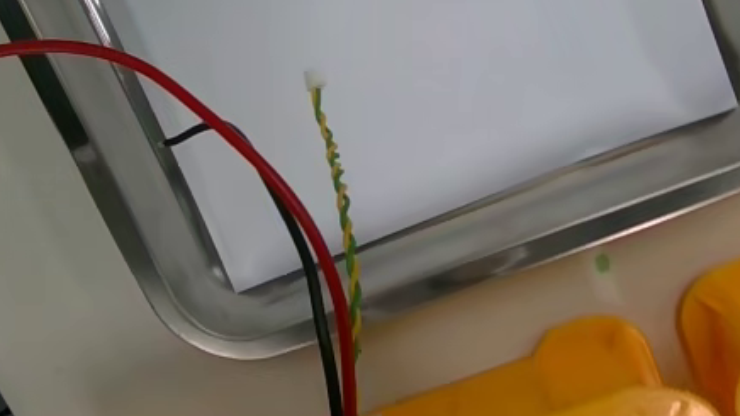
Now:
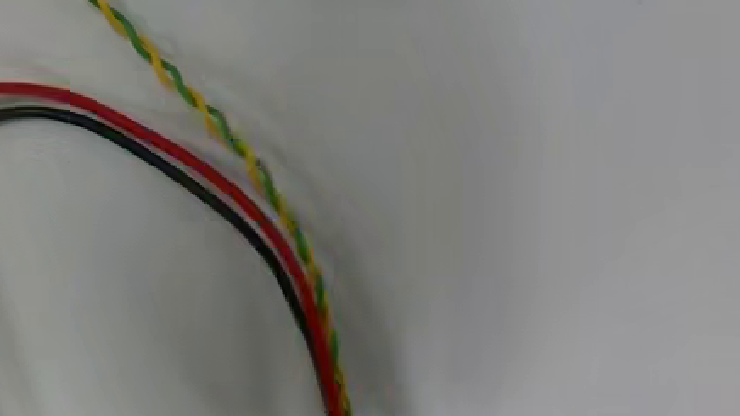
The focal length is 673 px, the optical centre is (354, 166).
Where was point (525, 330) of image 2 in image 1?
out of view
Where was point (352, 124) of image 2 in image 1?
out of view
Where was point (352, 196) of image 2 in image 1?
out of view
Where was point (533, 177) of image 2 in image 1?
out of view
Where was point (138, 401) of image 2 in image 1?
[183, 20]
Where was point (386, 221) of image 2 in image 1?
out of view
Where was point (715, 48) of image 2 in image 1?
out of view
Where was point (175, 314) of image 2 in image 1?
out of view
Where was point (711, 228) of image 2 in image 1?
out of view
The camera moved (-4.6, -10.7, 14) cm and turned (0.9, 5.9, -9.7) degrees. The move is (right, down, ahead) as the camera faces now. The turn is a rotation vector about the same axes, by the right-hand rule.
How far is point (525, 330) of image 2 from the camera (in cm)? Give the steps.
Same point in image 1: out of view, so can't triangulate
Depth ≈ 11.1 cm
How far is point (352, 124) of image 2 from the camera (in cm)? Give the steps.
Same point in image 1: out of view, so can't triangulate
Depth ≈ 10.4 cm
